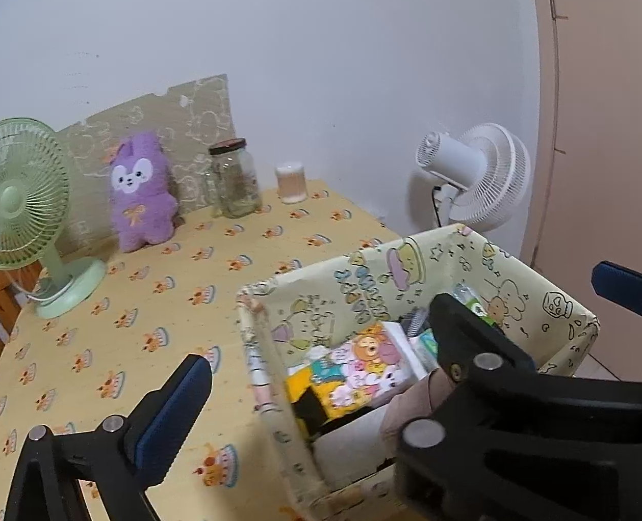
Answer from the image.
(1) Tell me how far into the scene the cartoon packet seen at (360, 366) sits, measured from the camera. Measure in m.
Solution: ~0.173 metres
(2) What's the front-to-back distance from the point at (258, 48) to the point at (463, 49), relative to the camera? Measure in m.
Solution: ~0.153 metres
(3) I need to know which of the point at (322, 161) and the point at (260, 286) is farther from the camera.
Solution: the point at (322, 161)
